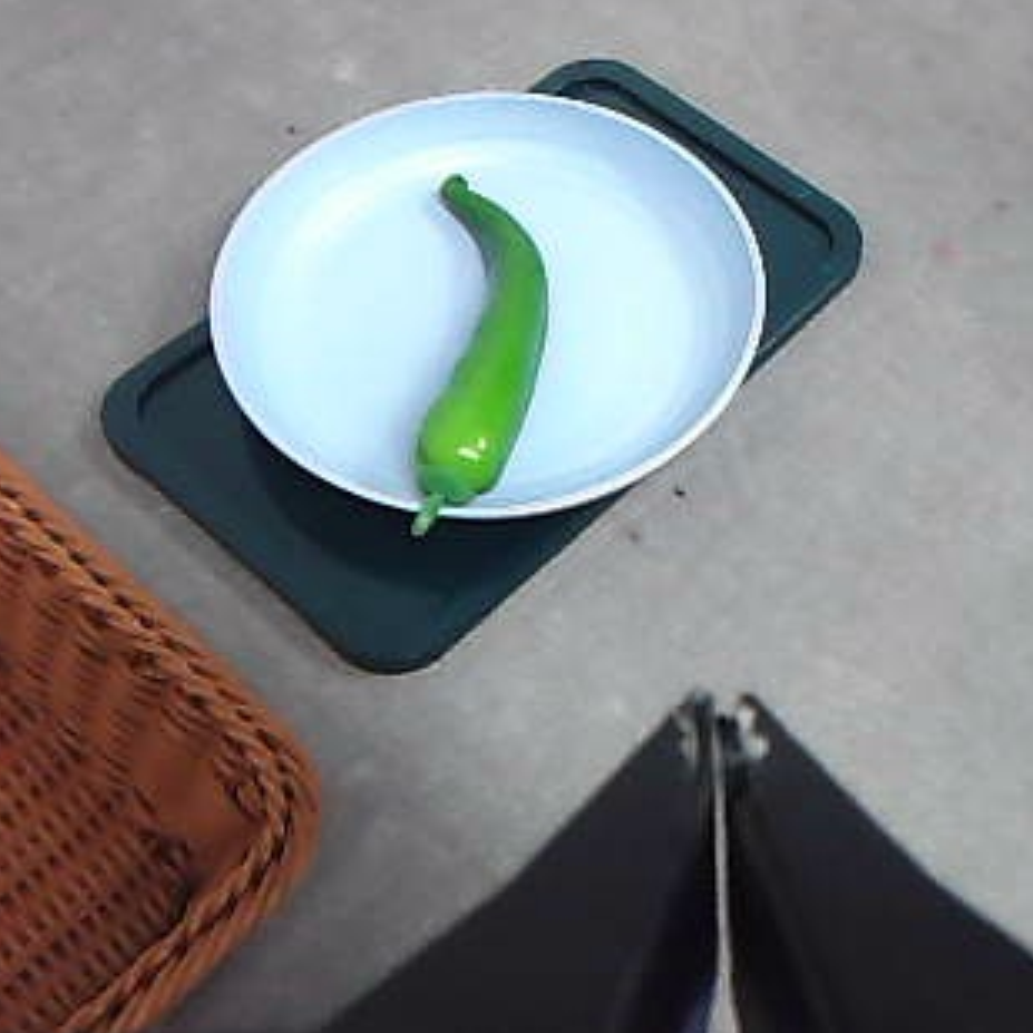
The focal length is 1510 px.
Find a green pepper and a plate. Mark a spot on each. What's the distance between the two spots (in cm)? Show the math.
Green pepper: at (469, 436), depth: about 52.1 cm
Plate: at (349, 285), depth: about 59.1 cm
Offset across the image: about 8.3 cm
Depth offset = 59.1 - 52.1 = 7.0 cm
Total distance = sqrt(offset across the image^2 + depth offset^2) = sqrt(8.3^2 + 7.0^2) = 10.9 cm
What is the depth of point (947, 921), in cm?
9.1
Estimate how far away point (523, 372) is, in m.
0.550
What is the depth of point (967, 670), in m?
0.511
